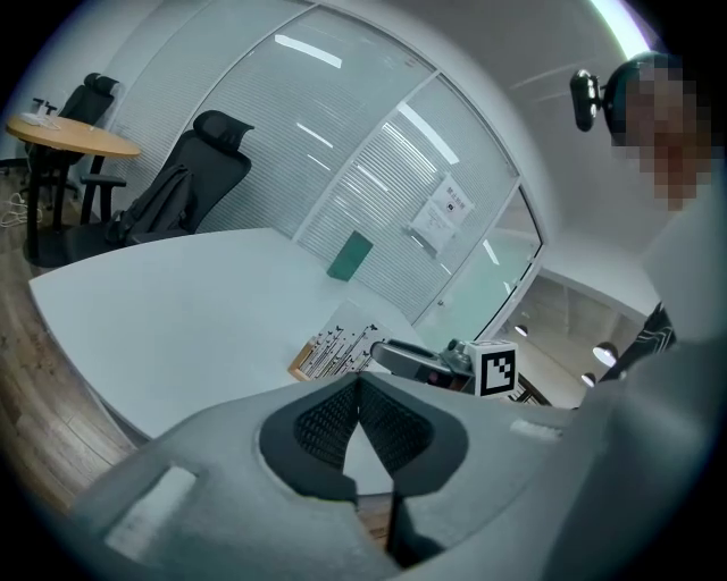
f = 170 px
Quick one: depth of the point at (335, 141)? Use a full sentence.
From the lens, the point at (335, 141) is about 81.1 centimetres away.
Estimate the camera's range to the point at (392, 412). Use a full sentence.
Relative to the camera, the point at (392, 412) sits at a depth of 7.5 centimetres.
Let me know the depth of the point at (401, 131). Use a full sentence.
From the lens, the point at (401, 131) is about 83.8 centimetres away.
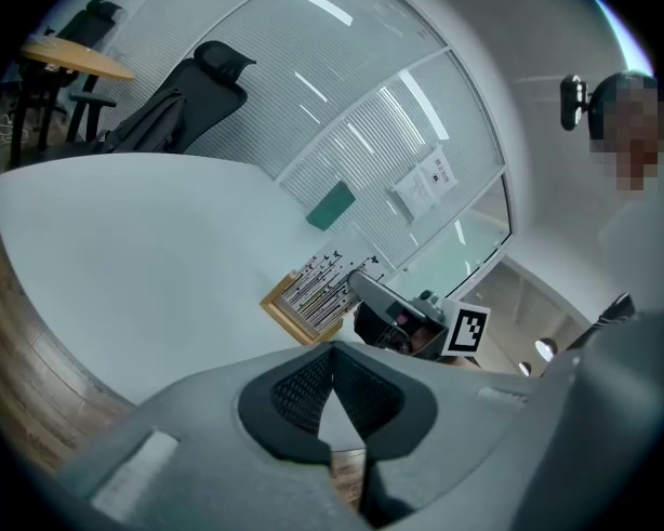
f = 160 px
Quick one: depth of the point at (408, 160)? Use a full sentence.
From the lens, the point at (408, 160) is about 89.0 centimetres away.
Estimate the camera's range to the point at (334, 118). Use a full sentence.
Relative to the camera, the point at (334, 118) sits at a depth of 73.3 centimetres.
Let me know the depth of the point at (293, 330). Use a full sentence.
From the lens, the point at (293, 330) is about 22.1 centimetres away.
